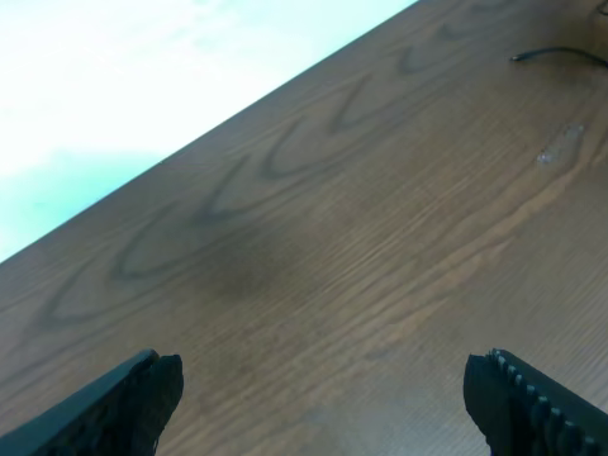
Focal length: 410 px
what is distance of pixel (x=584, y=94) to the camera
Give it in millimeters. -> 513 millimeters
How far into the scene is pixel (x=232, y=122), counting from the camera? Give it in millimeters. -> 550 millimeters
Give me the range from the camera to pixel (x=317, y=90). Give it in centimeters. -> 56.1 centimeters
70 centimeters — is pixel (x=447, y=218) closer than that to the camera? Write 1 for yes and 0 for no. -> 1
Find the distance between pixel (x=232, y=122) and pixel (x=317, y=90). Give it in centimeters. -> 12.3 centimeters
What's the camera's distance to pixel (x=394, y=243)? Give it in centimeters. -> 44.9 centimeters
